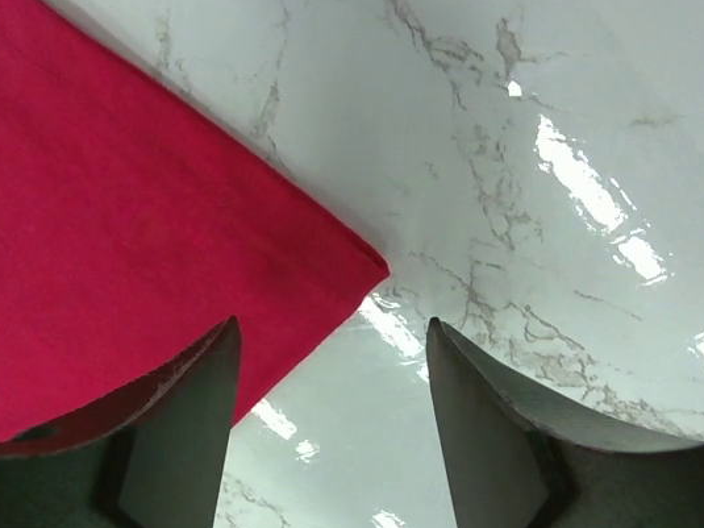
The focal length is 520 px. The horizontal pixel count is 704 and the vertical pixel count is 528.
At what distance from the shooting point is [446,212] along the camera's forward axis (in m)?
0.147

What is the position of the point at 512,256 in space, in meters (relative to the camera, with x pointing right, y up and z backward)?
(0.046, 0.002, -0.149)

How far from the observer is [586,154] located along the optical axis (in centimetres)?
13.5

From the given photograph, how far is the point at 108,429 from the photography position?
0.244 feet

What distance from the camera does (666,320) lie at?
0.489 feet

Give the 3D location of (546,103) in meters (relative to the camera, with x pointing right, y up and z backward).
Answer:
(0.050, 0.041, -0.132)

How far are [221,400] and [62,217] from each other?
0.302 feet

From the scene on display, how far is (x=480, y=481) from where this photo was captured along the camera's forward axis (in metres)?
0.094

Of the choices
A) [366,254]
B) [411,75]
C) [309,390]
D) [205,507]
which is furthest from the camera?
[309,390]

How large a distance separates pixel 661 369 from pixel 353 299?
0.095m

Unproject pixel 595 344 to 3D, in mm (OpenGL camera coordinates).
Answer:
(73, -24, -156)

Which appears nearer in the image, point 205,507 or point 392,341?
point 205,507

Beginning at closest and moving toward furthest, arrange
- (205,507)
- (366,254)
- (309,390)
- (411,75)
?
(205,507) → (411,75) → (366,254) → (309,390)

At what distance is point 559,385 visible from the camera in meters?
0.163

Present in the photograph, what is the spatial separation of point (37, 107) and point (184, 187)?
51 mm

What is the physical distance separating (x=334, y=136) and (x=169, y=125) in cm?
4.9

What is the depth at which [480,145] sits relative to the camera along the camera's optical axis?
0.454ft

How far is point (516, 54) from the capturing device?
12.9 cm

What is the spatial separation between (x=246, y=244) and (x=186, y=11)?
0.067 metres

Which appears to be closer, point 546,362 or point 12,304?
point 546,362

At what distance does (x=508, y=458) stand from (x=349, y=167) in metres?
0.092

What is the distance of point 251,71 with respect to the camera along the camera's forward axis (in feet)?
0.461

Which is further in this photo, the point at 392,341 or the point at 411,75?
the point at 392,341
